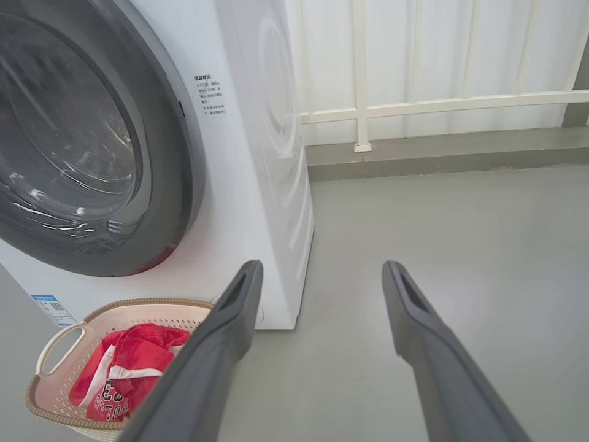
The depth of the white railing at (472, 102) is 1247mm.
For point (151, 155) versus point (256, 241), the deeper object is point (256, 241).
In terms of distance to the camera, between point (34, 91) and point (564, 23) the larger belongs to point (564, 23).
